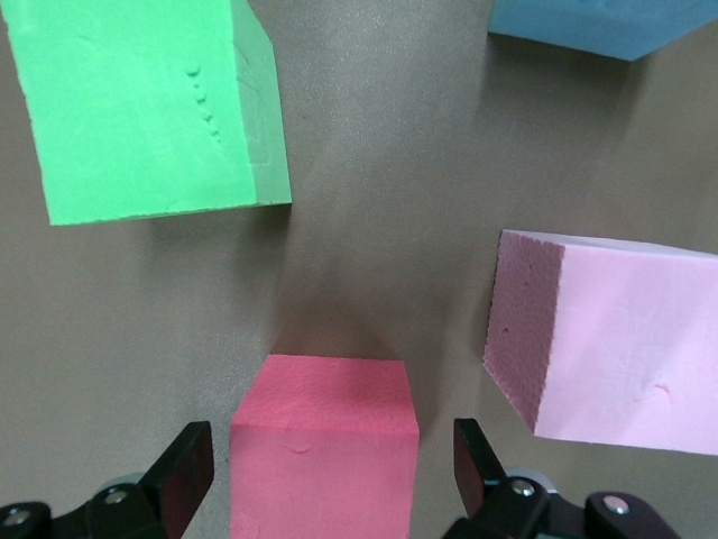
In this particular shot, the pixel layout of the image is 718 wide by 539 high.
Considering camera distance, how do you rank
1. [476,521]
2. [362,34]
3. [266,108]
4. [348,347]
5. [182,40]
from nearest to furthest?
[476,521] → [182,40] → [266,108] → [362,34] → [348,347]

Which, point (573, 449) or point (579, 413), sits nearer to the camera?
point (579, 413)

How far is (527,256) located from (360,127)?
0.081 m

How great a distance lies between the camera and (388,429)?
131mm

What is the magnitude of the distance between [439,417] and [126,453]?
14.4 centimetres

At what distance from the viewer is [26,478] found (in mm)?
200

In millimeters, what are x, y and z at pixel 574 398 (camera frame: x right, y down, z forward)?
(64, 38, 129)

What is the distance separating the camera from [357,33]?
16.6 cm

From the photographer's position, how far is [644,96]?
0.170 m

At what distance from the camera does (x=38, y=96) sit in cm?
11.5

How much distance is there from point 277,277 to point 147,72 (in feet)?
0.299

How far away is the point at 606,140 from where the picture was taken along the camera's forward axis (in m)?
0.173

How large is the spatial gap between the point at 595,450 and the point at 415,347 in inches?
3.86

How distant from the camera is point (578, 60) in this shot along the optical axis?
0.167 m

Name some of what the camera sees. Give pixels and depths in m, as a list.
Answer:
- red block [327,438]: 0.129 m

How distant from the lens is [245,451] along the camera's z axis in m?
0.131

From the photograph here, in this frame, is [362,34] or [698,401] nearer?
[698,401]

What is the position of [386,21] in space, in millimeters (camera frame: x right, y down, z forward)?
(9, -95, 165)
